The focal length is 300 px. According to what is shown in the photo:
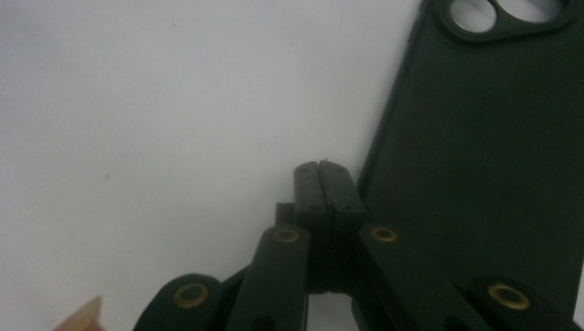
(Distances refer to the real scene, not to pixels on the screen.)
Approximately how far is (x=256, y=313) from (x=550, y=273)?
0.091 metres

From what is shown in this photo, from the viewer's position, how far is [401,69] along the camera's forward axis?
129mm

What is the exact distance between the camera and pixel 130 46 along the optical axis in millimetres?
134

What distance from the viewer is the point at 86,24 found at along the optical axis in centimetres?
13.6

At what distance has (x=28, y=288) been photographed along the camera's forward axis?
114mm

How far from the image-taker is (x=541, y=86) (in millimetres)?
98

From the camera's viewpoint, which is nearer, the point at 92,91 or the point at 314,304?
the point at 314,304

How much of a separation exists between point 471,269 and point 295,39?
111mm

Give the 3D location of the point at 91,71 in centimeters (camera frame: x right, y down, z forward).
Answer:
(-8.8, -4.2, 13.1)

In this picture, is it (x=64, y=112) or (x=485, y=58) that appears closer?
(x=485, y=58)

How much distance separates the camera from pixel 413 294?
0.052 meters

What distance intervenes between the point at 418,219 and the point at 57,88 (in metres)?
0.155

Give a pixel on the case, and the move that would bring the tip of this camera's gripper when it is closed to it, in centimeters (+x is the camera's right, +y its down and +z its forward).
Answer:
[484, 138], offset (5.2, -1.5, -1.8)

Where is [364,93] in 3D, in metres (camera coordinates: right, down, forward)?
(0.031, -0.031, 0.128)

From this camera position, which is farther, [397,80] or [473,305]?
[397,80]

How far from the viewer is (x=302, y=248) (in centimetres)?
6.5

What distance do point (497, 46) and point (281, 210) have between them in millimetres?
93

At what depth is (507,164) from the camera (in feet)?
0.305
